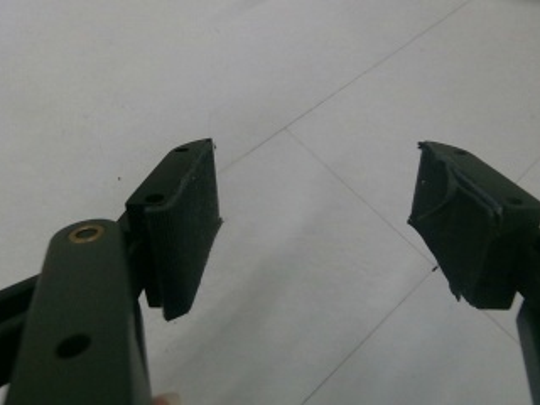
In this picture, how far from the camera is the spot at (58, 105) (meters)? About 0.19 m.
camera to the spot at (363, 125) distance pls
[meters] About 0.18 m.
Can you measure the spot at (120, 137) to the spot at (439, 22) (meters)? About 0.19 m.
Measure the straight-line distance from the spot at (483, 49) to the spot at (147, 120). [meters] About 0.19 m.
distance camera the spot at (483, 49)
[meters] About 0.20 m.
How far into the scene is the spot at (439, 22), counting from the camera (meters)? About 0.21 m.
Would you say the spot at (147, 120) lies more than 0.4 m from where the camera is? No.
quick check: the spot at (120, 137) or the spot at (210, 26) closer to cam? The spot at (120, 137).
